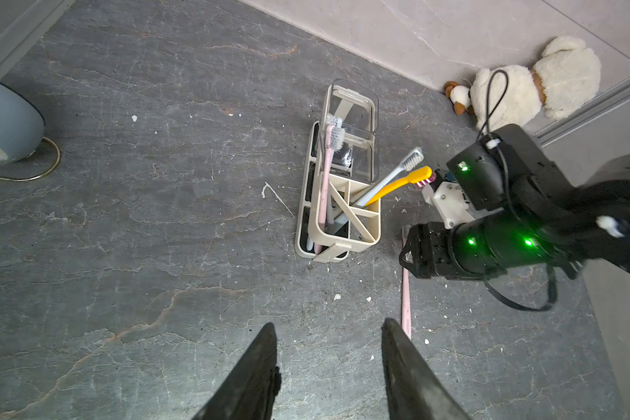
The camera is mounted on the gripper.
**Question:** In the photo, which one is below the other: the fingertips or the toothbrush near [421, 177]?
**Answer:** the fingertips

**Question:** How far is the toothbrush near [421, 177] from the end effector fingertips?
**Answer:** about 0.194 m

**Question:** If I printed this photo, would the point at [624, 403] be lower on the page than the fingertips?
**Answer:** yes

